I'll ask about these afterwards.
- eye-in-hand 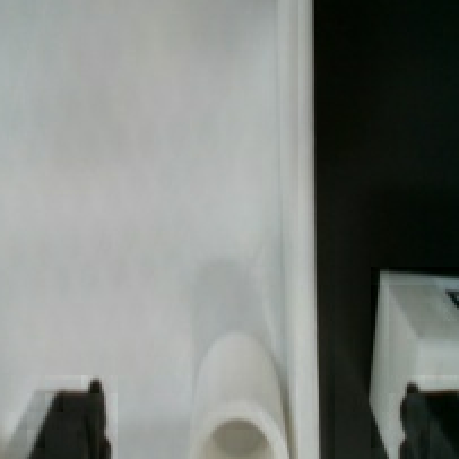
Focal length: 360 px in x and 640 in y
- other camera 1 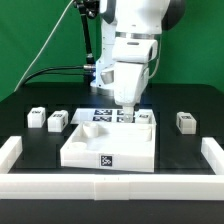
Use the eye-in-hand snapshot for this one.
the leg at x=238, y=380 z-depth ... 12 centimeters
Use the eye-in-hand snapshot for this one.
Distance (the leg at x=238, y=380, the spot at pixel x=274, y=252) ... 3 centimeters
